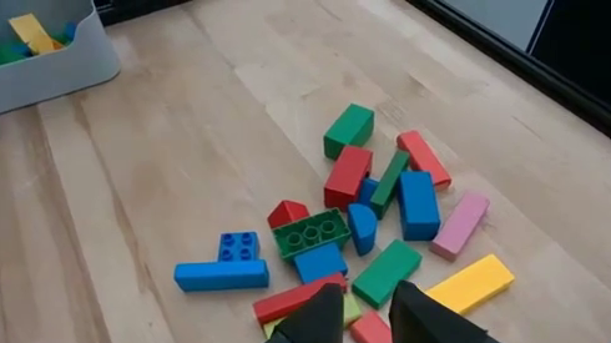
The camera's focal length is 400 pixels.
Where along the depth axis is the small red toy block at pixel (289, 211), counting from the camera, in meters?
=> Roughly 0.376 meters.
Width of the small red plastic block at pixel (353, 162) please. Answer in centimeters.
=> The small red plastic block at pixel (353, 162): about 3.1 centimeters.
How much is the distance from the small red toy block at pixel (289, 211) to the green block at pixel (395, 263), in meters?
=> I get 0.109 meters.
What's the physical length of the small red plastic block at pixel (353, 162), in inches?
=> Roughly 2.6 inches.
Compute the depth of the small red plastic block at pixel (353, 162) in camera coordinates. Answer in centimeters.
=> That's 39.5 centimeters.
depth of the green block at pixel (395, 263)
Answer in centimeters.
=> 34.8 centimeters or so.
